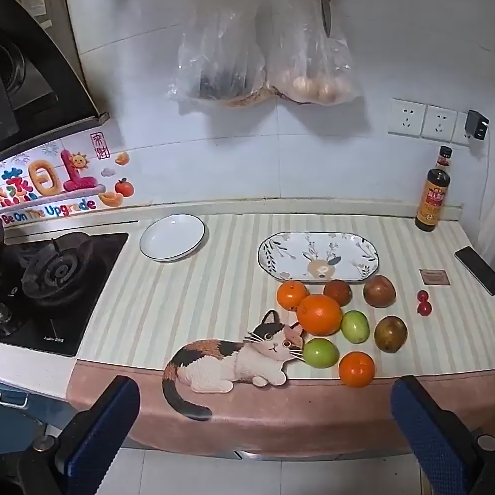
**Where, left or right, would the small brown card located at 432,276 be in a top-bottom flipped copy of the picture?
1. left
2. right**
2

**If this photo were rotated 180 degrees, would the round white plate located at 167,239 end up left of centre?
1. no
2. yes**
1

